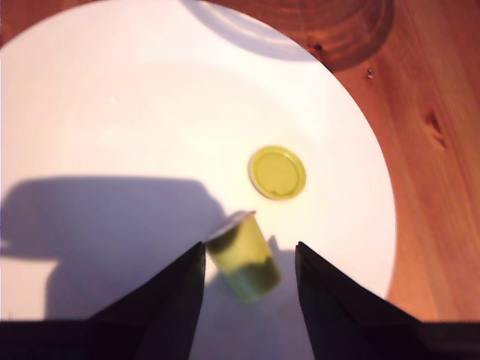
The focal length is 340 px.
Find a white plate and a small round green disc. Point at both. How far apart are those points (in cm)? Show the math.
White plate: pixel (137, 114), depth ≈ 17.0 cm
Small round green disc: pixel (277, 174), depth ≈ 18.3 cm
Offset in the image plane ≈ 7.7 cm
Depth offset = 18.3 - 17.0 = 1.3 cm
Total distance = √(offset in the image plane² + depth offset²) = √(7.7² + 1.3²) = 7.8 cm
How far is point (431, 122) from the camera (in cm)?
24.5
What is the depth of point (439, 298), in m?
0.196
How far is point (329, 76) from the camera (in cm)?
20.3
